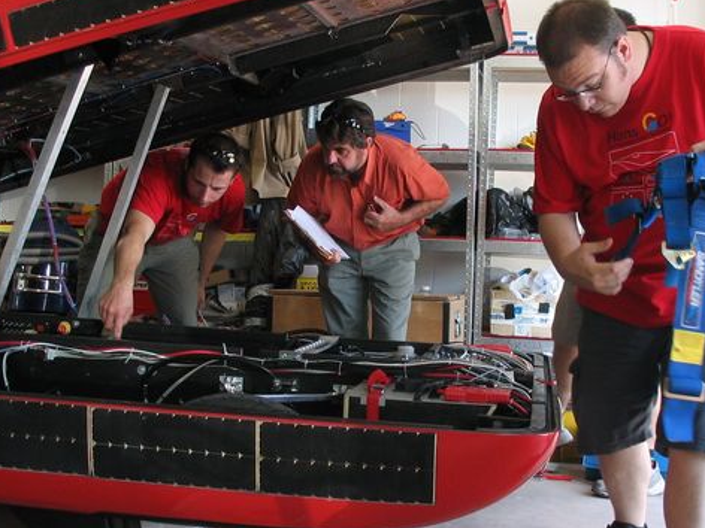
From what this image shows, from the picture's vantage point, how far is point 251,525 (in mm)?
1908

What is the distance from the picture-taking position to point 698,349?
180 cm

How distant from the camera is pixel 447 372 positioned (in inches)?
92.5

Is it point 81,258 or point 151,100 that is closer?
point 151,100

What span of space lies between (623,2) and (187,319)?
3.19m

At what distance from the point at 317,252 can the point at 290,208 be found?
24 centimetres

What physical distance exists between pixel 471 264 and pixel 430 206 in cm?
100

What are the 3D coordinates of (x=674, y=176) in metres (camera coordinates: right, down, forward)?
(0.71, -0.19, 1.78)

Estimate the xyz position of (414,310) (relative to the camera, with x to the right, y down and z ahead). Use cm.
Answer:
(34, 26, 451)

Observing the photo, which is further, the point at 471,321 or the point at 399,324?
the point at 471,321

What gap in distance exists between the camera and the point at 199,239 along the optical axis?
499 cm

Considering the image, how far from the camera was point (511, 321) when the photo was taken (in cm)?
453

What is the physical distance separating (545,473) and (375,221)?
4.49ft

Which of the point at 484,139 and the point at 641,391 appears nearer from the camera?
the point at 641,391

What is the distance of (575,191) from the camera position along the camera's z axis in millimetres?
2212

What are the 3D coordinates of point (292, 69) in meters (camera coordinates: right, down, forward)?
(-0.19, -0.62, 2.63)

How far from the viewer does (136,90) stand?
2648 millimetres

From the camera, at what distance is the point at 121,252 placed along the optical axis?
3.00 meters

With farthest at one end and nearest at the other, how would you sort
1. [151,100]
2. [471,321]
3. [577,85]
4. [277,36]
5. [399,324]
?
[471,321], [399,324], [151,100], [277,36], [577,85]

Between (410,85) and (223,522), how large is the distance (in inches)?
158

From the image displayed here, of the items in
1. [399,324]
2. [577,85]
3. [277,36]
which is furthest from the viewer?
[399,324]

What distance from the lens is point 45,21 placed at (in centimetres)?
187

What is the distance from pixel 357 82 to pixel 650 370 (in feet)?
4.30
